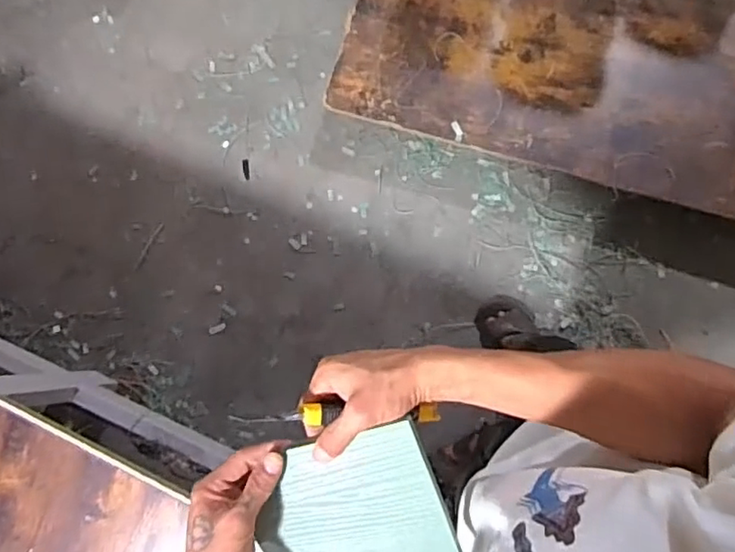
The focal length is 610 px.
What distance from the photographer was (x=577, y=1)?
1547 millimetres

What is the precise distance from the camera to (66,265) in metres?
1.692

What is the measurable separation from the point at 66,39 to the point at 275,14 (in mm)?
632

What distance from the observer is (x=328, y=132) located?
5.590 feet

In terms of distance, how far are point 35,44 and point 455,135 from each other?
1304 millimetres

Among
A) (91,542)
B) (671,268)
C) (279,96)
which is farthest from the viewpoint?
(279,96)

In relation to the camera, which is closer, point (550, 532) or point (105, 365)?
point (550, 532)

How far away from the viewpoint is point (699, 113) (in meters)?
1.465

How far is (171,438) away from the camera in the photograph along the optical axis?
134.5 cm

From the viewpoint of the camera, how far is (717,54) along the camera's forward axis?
58.38 inches

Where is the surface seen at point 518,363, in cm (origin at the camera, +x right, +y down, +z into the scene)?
(12.1, 7.0, 48.6)

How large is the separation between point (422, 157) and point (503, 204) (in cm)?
25.1

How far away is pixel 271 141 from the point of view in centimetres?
170.2

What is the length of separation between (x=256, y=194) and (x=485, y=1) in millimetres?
775

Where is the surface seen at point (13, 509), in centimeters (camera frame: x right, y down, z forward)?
(-46.2, 30.5, 78.5)

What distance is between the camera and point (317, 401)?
50.9 cm

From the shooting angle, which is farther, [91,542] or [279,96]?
[279,96]

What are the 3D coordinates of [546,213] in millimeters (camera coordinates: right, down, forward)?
(464, -163, 1592)

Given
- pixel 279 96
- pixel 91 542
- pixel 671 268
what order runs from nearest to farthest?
pixel 91 542 → pixel 671 268 → pixel 279 96

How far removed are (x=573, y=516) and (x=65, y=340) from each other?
1.630 meters

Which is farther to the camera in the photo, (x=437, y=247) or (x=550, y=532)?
(x=437, y=247)

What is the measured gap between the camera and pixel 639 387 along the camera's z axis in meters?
0.447

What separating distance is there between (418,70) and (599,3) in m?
0.478
